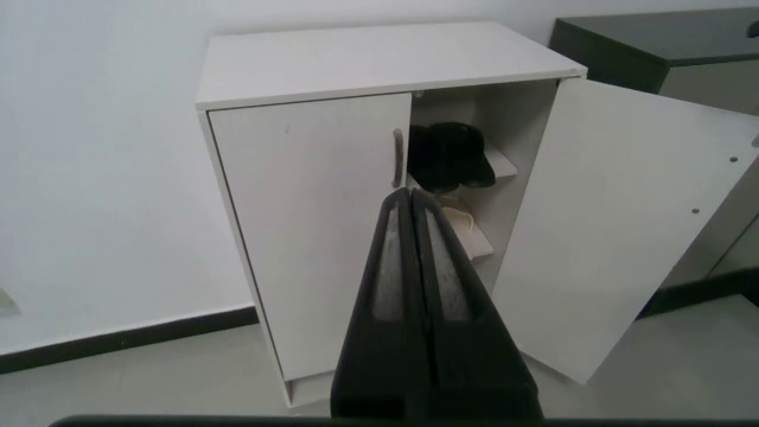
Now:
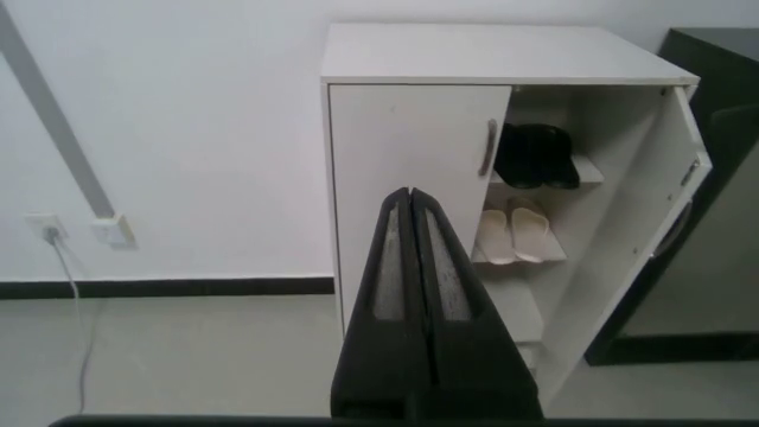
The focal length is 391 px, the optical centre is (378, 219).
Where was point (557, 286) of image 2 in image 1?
[490, 279]
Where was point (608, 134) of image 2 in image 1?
[515, 127]
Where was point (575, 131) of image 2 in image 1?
[485, 125]
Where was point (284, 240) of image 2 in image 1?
[202, 275]
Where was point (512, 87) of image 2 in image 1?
[413, 93]
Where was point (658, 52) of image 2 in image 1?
[549, 44]
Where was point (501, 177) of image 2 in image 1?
[417, 183]
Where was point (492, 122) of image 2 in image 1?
[398, 132]
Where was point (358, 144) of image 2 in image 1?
[255, 171]
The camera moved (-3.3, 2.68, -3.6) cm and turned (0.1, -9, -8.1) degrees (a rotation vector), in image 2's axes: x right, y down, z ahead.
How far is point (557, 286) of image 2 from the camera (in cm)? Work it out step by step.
Same point in image 1: (490, 279)
Lens distortion: small
Without the rotation = (490, 279) rotated by (-0.1, 9, 8.1) degrees = (550, 304)
Disparity in y = 304 - 286 = 18 px
Pixels from centre = 304 - 219 = 85 px
Depth = (focal length × move down - pixels from centre × move ahead) / disparity = (391 × 2.68 - 85 × (-3.6)) / 18 = (1047.88 - (-306)) / 18 = 1353.88 / 18 = 75.2 cm
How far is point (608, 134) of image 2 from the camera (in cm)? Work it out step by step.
Same point in image 1: (515, 127)
Lens distortion: small
Without the rotation = (515, 127) rotated by (-0.1, 9, 8.1) degrees = (601, 147)
Disparity in y = 147 - 134 = 13 px
Pixels from centre = 147 - 219 = -72 px
Depth = (focal length × move down - pixels from centre × move ahead) / disparity = (391 × 2.68 - (-72) × (-3.6)) / 13 = (1047.88 - 259.2) / 13 = 788.68 / 13 = 60.7 cm
